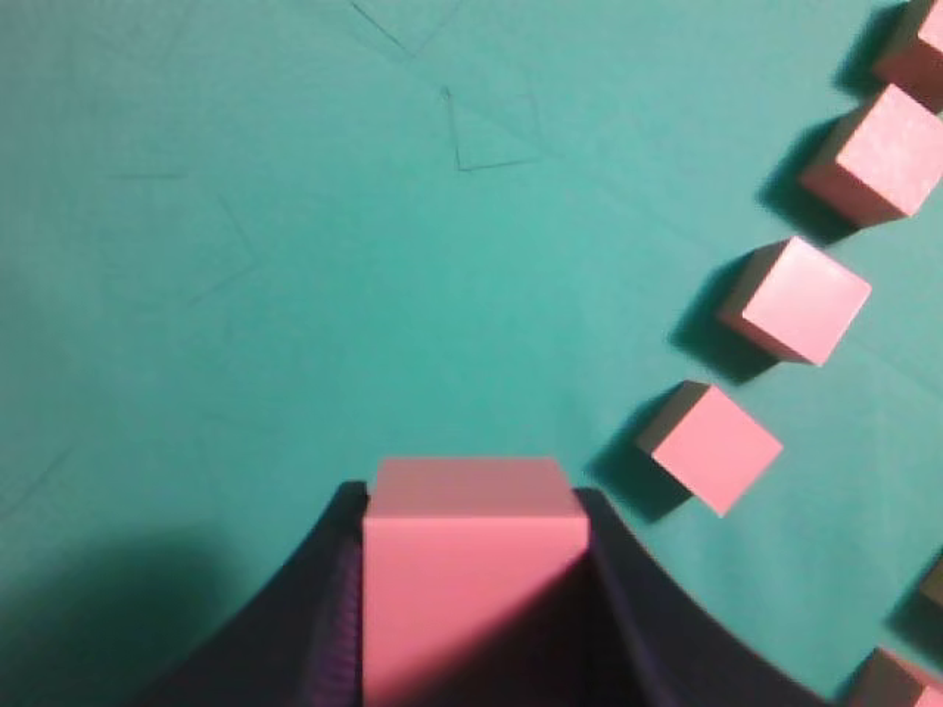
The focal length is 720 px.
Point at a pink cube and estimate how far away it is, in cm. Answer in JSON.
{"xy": [702, 438], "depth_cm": 23.2}
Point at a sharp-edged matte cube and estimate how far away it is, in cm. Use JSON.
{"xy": [908, 62], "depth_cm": 24.4}
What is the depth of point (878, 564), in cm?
25.9
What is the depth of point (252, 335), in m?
0.26
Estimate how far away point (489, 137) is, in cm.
26.0
